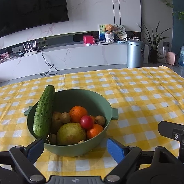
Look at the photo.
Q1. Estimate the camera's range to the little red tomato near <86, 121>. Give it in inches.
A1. Close to 11.0 in.

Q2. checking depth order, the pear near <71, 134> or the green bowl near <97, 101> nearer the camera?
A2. The pear, it seems.

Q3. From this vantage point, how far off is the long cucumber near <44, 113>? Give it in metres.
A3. Around 0.279 m.

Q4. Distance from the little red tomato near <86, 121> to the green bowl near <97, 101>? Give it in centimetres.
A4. The distance is about 8.5 cm.

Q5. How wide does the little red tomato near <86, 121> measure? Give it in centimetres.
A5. I'd estimate 2.9 cm.

